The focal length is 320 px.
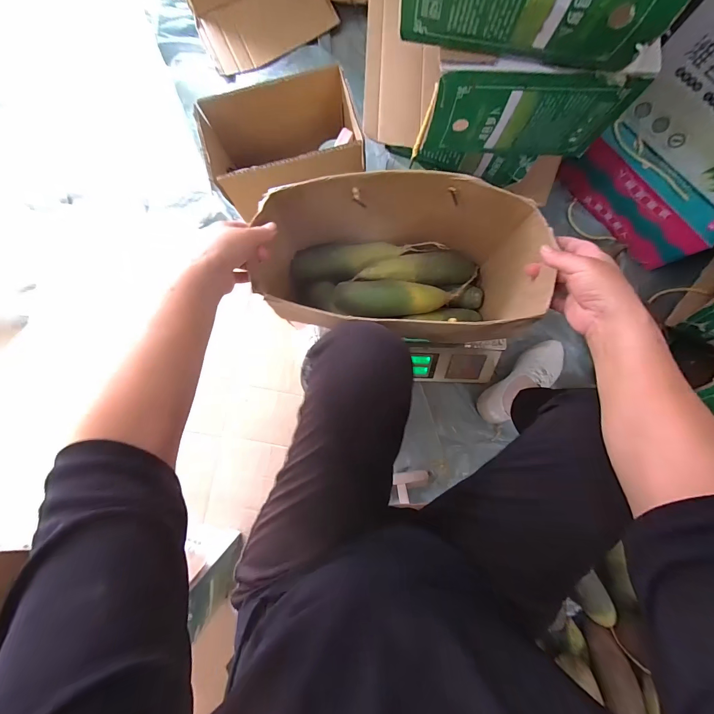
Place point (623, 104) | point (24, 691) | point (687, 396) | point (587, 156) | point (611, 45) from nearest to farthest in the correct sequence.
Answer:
1. point (24, 691)
2. point (687, 396)
3. point (611, 45)
4. point (623, 104)
5. point (587, 156)

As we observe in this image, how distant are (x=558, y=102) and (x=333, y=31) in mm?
725

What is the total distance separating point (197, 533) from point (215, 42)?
3.831 ft

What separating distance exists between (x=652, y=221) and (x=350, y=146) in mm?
681

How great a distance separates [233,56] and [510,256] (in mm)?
871

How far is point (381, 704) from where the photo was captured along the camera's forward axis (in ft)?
0.57

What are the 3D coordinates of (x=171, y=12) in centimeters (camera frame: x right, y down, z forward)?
(-47.0, -87.5, 81.1)

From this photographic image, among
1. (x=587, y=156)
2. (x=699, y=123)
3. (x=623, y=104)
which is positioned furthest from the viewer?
(x=587, y=156)

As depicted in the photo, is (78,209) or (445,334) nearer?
(445,334)

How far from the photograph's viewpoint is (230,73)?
79.9 cm

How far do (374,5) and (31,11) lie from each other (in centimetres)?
94.7

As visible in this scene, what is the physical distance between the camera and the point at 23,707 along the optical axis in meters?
0.13

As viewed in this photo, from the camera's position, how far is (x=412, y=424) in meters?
0.77

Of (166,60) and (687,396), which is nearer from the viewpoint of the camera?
(687,396)

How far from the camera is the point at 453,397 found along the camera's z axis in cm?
75.1

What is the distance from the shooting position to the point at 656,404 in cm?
26.9

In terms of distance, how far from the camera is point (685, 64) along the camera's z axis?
1.787 ft

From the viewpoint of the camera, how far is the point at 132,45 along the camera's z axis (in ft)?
2.60

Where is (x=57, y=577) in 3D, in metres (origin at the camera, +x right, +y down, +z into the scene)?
(-0.158, 0.116, 0.168)

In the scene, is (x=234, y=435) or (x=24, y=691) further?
(x=234, y=435)

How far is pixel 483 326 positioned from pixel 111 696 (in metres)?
0.42

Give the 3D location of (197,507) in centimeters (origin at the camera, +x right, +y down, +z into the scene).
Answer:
(-35.5, 33.5, 71.4)

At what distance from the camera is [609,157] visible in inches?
27.27
